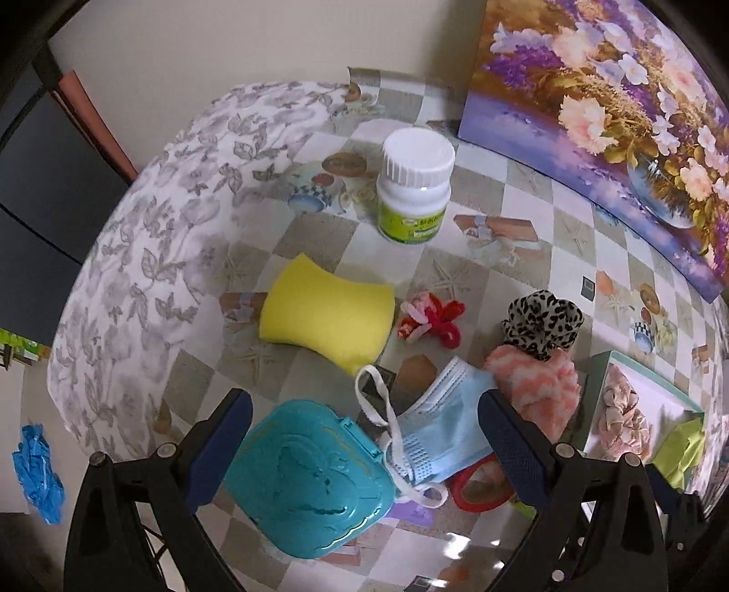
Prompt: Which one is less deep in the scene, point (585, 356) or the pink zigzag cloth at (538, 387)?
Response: the pink zigzag cloth at (538, 387)

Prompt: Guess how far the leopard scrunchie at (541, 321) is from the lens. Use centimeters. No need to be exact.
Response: about 15 cm

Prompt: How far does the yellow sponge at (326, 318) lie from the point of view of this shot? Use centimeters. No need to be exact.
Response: about 20 cm

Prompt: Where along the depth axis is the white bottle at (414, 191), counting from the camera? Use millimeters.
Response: about 178 mm

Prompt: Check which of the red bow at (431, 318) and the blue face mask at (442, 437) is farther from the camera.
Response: the red bow

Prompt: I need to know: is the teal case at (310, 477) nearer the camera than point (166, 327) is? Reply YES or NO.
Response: YES

